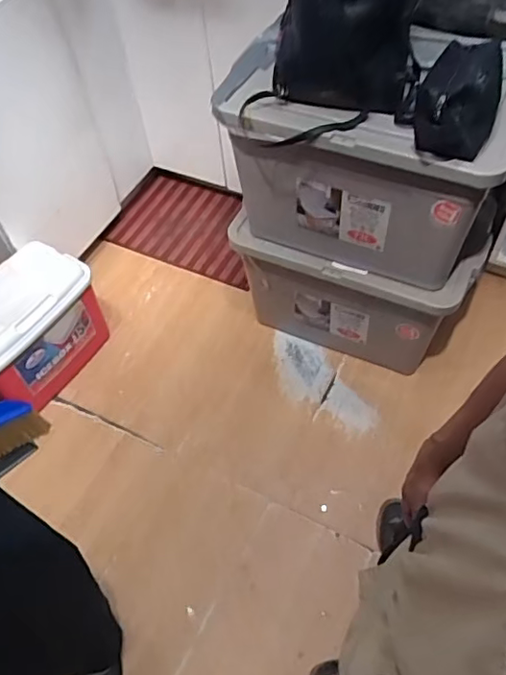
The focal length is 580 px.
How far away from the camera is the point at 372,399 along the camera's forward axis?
5.383 feet

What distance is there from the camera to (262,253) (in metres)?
1.506

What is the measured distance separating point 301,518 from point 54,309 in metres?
0.859

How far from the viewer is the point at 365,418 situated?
1602 mm

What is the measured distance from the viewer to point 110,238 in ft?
6.882

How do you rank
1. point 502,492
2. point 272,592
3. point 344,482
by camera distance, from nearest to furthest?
point 502,492 → point 272,592 → point 344,482

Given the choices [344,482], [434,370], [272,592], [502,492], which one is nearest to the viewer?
[502,492]

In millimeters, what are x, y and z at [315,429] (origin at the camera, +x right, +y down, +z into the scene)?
(174, 258, 1602)

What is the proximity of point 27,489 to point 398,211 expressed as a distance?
3.997 feet

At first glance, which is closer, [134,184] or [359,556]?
[359,556]

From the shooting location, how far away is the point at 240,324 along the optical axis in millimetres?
1881

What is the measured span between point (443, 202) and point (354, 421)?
67.2 cm

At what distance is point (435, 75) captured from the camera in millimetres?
1012

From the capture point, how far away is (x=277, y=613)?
1337 millimetres

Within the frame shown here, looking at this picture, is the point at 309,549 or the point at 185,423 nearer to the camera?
the point at 309,549

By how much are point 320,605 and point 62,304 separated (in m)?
1.020

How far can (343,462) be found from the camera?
154.1 centimetres

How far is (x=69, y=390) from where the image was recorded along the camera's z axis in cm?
173.6

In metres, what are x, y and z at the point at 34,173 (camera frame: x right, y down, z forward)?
(-0.686, -0.513, 1.831)

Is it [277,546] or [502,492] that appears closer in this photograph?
[502,492]

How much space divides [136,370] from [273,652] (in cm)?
88.8

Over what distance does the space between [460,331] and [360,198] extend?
0.672m

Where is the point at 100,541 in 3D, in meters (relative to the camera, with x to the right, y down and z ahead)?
(-0.384, 0.512, 1.428)
